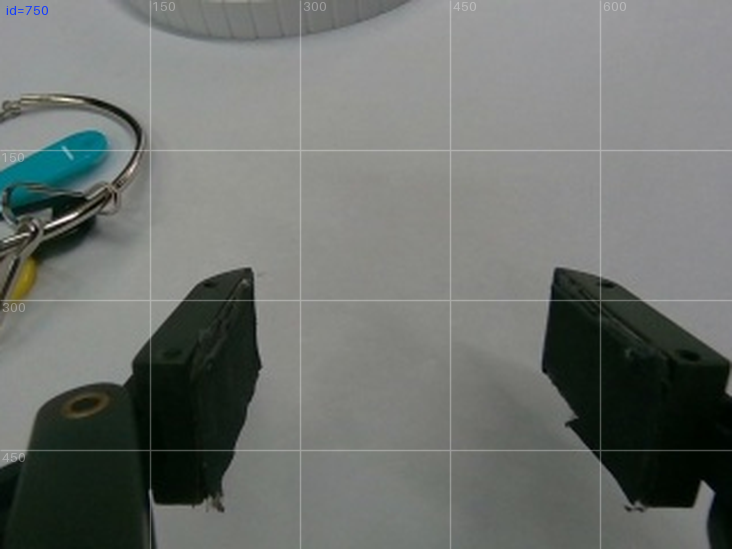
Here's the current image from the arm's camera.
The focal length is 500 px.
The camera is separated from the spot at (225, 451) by 7.2 centimeters.
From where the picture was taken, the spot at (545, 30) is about 18.8 centimeters away.
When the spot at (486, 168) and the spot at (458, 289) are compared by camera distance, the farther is the spot at (486, 168).
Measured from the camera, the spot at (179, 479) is 6.3 centimeters away.
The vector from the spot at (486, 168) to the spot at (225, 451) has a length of 11.8 centimeters.
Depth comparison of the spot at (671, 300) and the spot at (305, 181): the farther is the spot at (305, 181).
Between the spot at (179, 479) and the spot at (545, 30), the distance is 19.5 centimeters.
